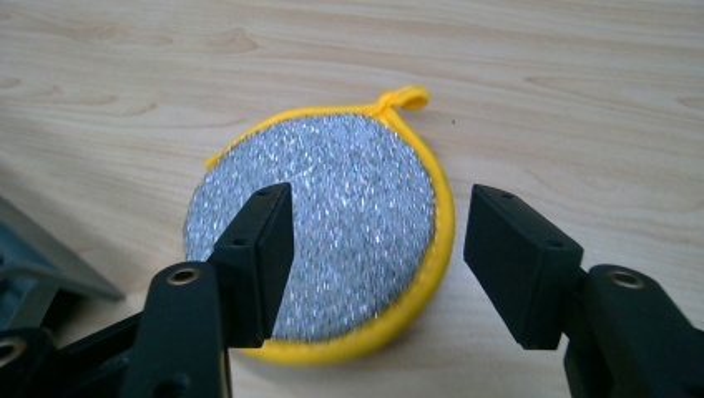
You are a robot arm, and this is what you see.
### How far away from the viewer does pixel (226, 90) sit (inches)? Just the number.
8.9

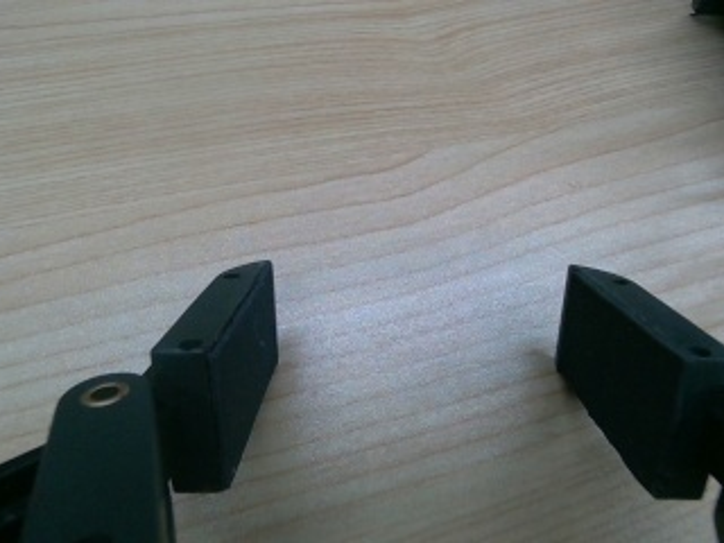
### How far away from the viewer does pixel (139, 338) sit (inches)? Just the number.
4.3

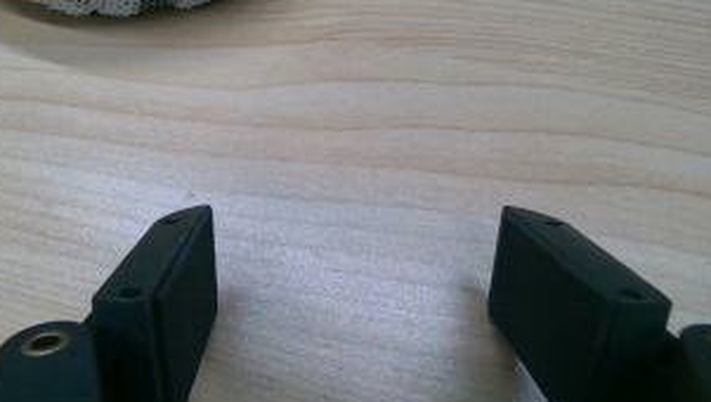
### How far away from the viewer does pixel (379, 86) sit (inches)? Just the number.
5.5

